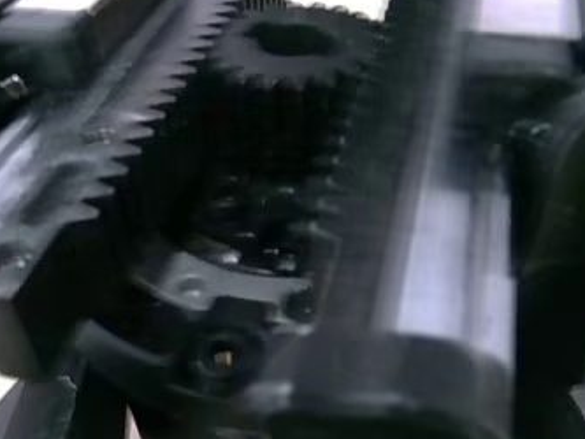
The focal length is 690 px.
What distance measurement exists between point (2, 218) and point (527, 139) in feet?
0.142

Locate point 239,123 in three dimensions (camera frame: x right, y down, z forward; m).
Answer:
(-0.005, -0.010, 0.072)

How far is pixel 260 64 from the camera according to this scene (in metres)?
0.072

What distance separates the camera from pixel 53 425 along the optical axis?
62mm

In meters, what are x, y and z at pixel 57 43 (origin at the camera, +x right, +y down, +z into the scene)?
(-0.021, -0.016, 0.063)

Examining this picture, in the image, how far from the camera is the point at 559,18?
0.066 m

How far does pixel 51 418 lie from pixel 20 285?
0.063ft

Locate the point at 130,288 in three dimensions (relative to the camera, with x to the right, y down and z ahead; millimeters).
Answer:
(-15, 6, 62)

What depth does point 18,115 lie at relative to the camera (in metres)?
0.064

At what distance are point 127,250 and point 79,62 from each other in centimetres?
1.8

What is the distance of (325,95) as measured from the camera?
0.230 feet

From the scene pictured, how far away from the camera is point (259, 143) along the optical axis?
0.240 feet

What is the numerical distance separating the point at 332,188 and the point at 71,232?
0.069 ft

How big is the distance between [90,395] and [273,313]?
0.022 m

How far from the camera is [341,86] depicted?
0.070 m

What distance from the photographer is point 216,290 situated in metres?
0.062

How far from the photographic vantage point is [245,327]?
0.196ft

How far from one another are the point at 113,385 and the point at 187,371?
18 mm
